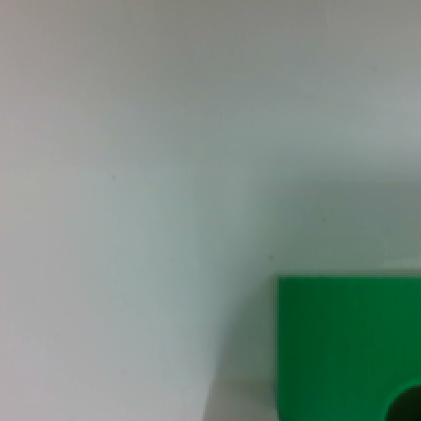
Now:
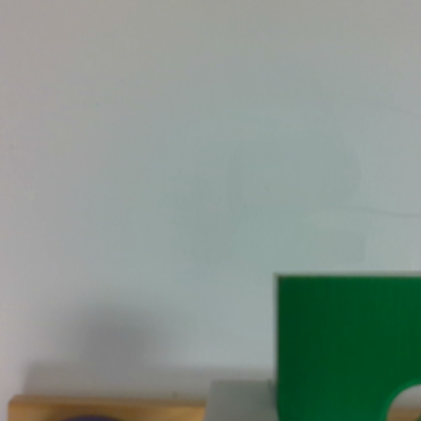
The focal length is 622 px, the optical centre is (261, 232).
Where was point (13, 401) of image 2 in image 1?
out of view
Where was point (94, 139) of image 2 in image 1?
out of view
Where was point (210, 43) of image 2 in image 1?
out of view
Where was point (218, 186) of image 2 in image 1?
[208, 214]
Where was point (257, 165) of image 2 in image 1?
[301, 165]
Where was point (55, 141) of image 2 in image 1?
out of view
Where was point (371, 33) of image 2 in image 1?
out of view
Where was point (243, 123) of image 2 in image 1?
[266, 63]
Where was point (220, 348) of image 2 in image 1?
out of view
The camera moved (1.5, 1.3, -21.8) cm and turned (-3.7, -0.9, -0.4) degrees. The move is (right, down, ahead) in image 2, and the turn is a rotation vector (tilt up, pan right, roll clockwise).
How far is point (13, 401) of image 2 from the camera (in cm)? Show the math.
Match in image 1: out of view, so can't triangulate
Estimated depth ≈ 35.7 cm
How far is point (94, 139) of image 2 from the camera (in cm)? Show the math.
Match in image 1: out of view, so can't triangulate
Estimated depth ≈ 36.9 cm
